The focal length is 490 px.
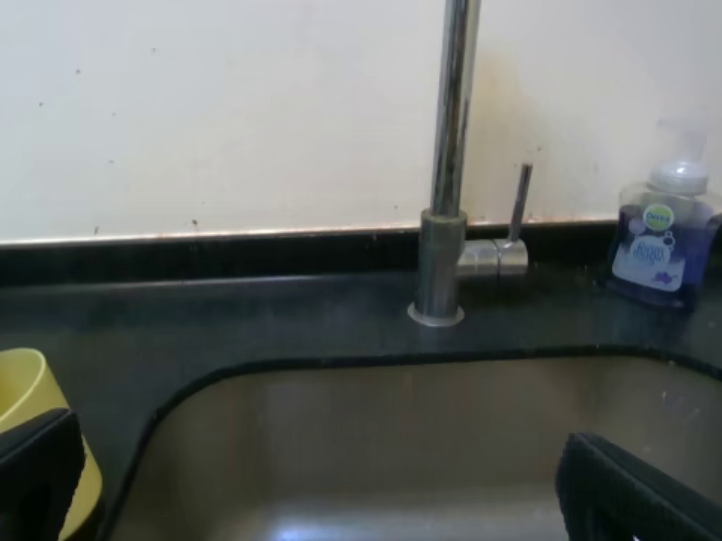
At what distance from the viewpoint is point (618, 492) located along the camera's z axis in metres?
0.082

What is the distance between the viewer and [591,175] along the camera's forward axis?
486 millimetres

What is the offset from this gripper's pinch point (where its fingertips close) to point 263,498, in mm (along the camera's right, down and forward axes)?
(-57, 121, 223)

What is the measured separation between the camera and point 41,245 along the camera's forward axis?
1.484 ft

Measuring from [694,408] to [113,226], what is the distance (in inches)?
19.88

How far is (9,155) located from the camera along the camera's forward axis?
1.399ft

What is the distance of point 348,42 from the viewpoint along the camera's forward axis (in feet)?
1.359

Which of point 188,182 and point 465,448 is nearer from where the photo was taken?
point 465,448

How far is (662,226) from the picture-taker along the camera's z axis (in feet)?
1.379

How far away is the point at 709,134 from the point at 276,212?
40.9 centimetres

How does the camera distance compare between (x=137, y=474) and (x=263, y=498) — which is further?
(x=263, y=498)

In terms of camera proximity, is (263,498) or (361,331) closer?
(263,498)

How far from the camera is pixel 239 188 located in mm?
459

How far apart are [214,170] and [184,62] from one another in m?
0.095

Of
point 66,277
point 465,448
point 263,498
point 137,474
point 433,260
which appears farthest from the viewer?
point 66,277

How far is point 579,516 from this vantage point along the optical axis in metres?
0.093

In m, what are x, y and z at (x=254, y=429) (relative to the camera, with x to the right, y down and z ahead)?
(-0.076, 0.114, 0.346)

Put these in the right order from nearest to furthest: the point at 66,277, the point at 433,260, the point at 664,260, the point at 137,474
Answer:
the point at 137,474, the point at 433,260, the point at 664,260, the point at 66,277

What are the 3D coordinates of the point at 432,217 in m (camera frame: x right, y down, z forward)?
(0.054, -0.041, 0.383)

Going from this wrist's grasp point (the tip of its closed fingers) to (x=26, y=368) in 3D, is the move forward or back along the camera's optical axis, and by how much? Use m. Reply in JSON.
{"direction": "forward", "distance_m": 0.134}

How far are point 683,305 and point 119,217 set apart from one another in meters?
0.512

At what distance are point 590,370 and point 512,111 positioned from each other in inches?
9.12

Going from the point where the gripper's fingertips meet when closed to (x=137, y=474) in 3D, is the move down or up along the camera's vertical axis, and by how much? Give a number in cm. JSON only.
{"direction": "down", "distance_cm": 8.5}

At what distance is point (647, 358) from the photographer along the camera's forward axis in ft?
1.247

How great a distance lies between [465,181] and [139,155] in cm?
30.5

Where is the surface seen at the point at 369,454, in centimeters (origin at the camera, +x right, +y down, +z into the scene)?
(0.5, 13.1, 35.1)

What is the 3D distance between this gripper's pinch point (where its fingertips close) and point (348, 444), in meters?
0.272
